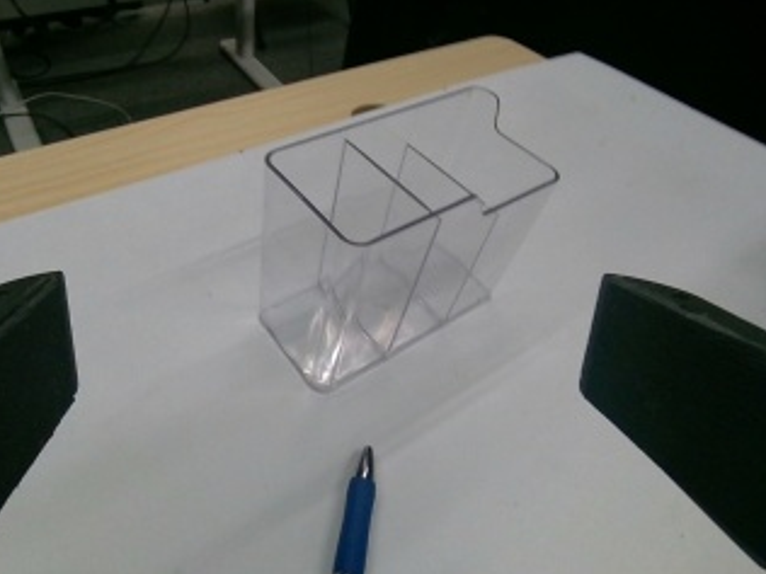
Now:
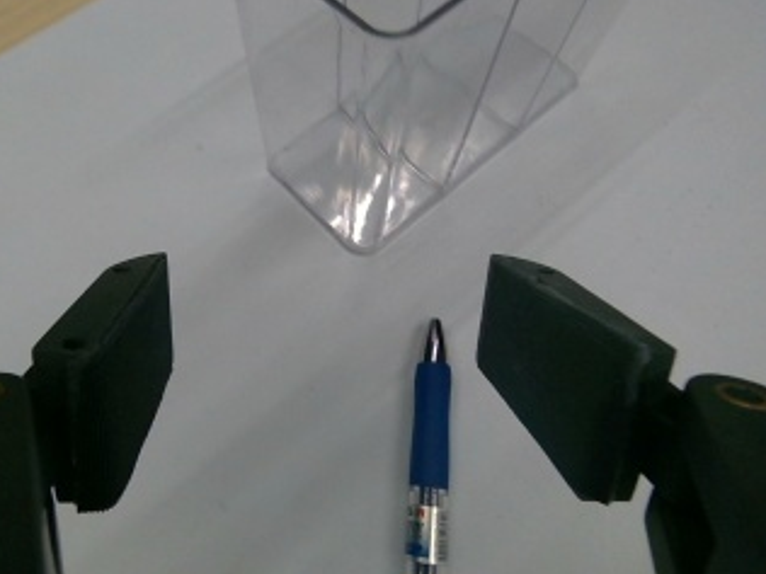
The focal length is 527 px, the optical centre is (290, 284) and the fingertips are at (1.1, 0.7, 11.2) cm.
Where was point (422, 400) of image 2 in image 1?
[351, 507]
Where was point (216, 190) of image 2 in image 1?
[216, 328]
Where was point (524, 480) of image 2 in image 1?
out of view
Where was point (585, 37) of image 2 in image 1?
[491, 264]
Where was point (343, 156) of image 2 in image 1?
[316, 318]
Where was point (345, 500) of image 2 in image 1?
out of view
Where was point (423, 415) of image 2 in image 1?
[350, 518]
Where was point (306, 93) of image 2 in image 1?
[295, 269]
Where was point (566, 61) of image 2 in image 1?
[480, 279]
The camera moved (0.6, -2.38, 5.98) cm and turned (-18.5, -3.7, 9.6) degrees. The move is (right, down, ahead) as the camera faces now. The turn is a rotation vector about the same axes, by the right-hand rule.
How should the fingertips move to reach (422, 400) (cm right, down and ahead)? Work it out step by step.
Match in image 1: (351, 507)
Lens distortion: small
Without the rotation = (351, 507) rotated by (18.5, 3.7, -9.6) degrees = (401, 312)
Shift in y = 312 - 400 = -88 px
Pixels from centre = 312 - 284 = 28 px
Depth = (focal length * move down - pixels from centre * move ahead) / shift = (527 * (-2.38) - 28 * 5.98) / (-88) = (-1254.26 - 167.44) / (-88) = -1421.7 / (-88) = 16.2 cm
Right of the camera = (x - centre x) * depth / focal length = (422 - 290) * 16.2 / 527 = 4.1 cm
Down from the camera = (y - centre y) * depth / focal length = (400 - 284) * 16.2 / 527 = 3.6 cm
From the fingertips = (right, down, depth) - fingertips = (4.1, 3.6, 16.2) - (1.1, 0.7, 11.2) = (3.0, 2.9, 5.0) cm
Between the fingers? no
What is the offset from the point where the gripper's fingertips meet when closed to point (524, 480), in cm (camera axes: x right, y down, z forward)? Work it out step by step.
Match in image 1: out of view, so can't triangulate
Depth by eye: about 15.7 cm
Right of the camera = (x - centre x) * depth / focal length = (524 - 290) * 15.7 / 527 = 7.0 cm
Down from the camera = (y - centre y) * depth / focal length = (480 - 284) * 15.7 / 527 = 5.8 cm
From the fingertips = (right, down, depth) - fingertips = (7.0, 5.8, 15.7) - (1.1, 0.7, 11.2) = (5.9, 5.1, 4.5) cm
Between the fingers? no
